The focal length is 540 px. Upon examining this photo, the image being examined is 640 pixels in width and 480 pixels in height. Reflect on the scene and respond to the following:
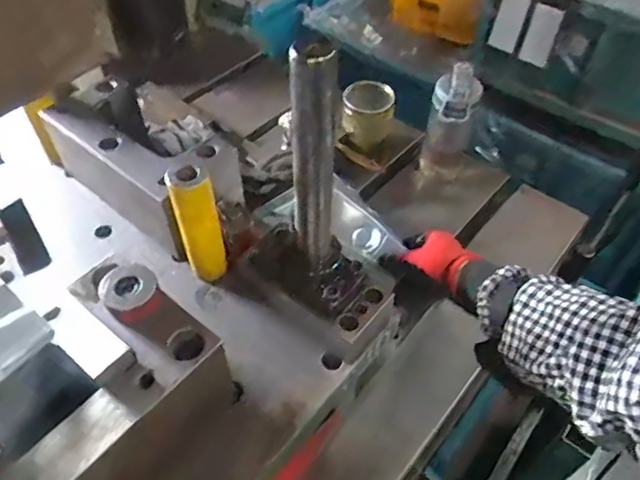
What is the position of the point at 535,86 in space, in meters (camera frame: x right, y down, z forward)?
(0.607, -0.433, 1.511)

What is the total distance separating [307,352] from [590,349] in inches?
9.87

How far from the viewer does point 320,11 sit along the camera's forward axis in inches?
82.04

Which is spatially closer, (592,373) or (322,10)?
(592,373)

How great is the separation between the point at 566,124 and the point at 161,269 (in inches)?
57.12

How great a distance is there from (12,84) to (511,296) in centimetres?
43.6

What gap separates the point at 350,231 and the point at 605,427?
0.38 m

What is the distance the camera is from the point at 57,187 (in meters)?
0.68

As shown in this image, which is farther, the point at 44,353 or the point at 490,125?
the point at 490,125

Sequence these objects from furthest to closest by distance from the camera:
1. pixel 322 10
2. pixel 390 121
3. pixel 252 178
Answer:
pixel 322 10
pixel 390 121
pixel 252 178

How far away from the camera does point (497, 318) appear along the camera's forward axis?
0.52 meters

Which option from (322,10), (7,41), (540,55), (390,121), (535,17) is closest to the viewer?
(7,41)

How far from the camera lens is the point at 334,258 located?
0.49 meters

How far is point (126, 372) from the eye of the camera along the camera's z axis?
403 mm

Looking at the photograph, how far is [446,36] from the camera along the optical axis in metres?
1.97

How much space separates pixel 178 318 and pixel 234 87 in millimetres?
617

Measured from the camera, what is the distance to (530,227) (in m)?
0.90

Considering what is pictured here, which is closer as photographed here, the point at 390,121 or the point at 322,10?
the point at 390,121

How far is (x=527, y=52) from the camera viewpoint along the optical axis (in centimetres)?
176.7

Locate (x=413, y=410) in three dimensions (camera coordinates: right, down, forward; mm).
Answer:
(159, 290, 911)

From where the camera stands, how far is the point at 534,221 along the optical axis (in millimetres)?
887

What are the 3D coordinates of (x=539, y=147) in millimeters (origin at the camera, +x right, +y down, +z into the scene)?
(718, -301, 1751)

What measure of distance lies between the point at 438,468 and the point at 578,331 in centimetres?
63.6
